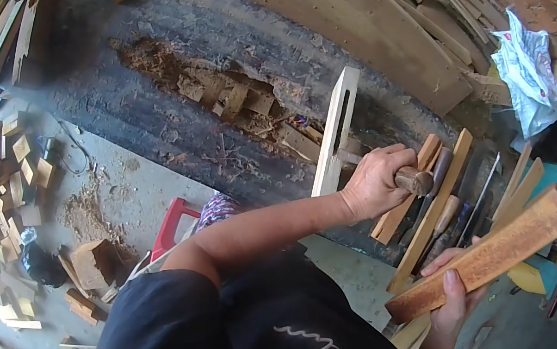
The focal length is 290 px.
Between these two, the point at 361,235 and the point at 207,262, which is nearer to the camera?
the point at 207,262

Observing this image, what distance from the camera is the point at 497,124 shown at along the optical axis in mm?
1299

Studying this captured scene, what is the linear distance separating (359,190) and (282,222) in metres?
0.104

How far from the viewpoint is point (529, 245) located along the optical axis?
18.5 centimetres

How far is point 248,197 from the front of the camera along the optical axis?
0.578 meters

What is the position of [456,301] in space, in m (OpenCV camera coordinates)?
(0.193, 0.134, 0.243)

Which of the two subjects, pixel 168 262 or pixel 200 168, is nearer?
pixel 168 262

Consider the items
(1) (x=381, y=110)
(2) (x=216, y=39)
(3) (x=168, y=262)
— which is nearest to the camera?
(3) (x=168, y=262)

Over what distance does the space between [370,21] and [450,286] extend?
934mm

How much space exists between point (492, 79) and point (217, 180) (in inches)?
50.35

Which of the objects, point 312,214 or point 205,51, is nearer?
point 312,214

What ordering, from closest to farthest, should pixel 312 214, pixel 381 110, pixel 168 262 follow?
pixel 168 262 → pixel 312 214 → pixel 381 110

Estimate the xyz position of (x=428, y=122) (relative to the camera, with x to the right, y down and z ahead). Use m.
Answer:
(0.359, -0.138, 0.621)

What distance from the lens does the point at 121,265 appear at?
3.829 ft

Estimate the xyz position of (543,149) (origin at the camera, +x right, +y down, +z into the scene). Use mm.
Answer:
(1937, -281, 1427)

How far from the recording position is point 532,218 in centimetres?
18.0

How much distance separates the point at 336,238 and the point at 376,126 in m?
0.266

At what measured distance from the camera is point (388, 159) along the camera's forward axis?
1.074ft

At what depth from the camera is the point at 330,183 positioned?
0.541 metres

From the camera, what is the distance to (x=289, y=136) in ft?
4.052

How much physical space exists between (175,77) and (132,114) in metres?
0.121

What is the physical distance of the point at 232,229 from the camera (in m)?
0.320

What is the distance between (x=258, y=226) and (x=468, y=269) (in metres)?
0.245
